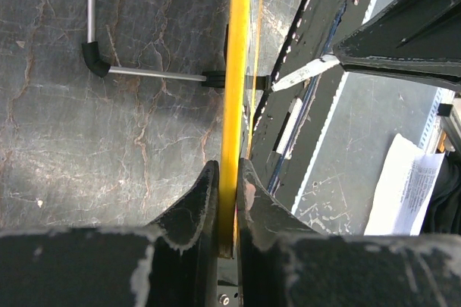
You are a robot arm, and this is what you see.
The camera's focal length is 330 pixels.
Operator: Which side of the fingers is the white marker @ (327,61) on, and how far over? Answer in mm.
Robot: right 67 millimeters
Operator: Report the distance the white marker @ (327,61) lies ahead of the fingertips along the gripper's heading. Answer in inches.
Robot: 3.6 inches
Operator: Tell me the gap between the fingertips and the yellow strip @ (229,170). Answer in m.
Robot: 0.042 meters
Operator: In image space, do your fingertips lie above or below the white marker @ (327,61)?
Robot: below
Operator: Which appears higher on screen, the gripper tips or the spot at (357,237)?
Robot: the gripper tips
